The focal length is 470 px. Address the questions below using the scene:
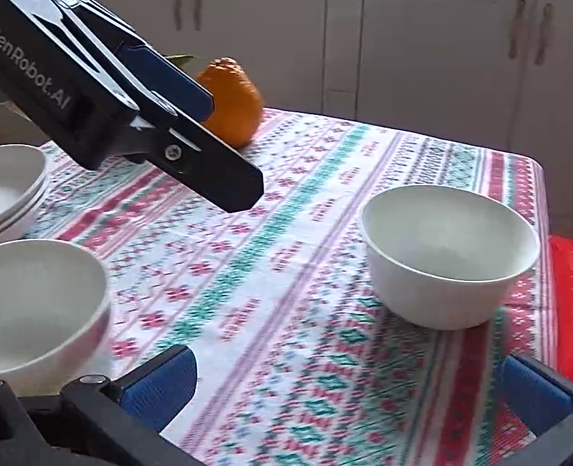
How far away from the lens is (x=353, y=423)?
0.219 m

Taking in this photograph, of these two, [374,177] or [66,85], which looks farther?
[374,177]

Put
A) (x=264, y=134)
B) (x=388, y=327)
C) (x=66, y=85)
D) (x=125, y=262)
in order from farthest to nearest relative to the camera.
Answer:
(x=264, y=134), (x=125, y=262), (x=388, y=327), (x=66, y=85)

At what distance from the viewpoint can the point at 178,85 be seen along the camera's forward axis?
0.751ft

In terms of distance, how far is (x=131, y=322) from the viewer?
0.284 meters

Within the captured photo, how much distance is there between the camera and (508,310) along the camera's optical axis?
0.284m

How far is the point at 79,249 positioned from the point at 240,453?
5.10 inches

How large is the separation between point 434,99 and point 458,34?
0.556 ft

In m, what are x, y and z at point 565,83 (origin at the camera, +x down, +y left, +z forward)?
(-0.343, -0.614, 0.898)

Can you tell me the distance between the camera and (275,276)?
321mm

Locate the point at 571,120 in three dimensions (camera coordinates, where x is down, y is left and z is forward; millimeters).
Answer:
(-267, -647, 932)

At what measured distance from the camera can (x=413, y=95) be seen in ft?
3.469

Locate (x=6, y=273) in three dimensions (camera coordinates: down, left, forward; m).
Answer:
(0.022, 0.160, 0.235)

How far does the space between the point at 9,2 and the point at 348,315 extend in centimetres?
24.4

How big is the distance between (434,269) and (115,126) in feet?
0.845

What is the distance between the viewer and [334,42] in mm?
1058

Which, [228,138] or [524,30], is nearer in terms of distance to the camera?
[228,138]

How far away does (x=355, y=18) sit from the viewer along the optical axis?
1.011 metres

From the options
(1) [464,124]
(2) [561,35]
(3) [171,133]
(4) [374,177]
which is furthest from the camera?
(1) [464,124]

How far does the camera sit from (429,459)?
0.649ft

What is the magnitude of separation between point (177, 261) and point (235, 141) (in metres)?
0.193

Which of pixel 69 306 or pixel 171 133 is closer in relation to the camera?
pixel 171 133
